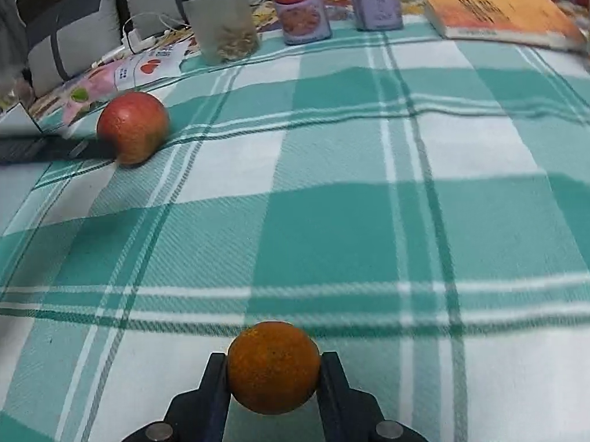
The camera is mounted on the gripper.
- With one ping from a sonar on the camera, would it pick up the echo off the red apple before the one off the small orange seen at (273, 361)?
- No.
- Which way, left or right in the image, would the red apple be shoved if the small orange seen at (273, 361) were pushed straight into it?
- Left.
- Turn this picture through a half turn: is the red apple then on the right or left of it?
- Right.
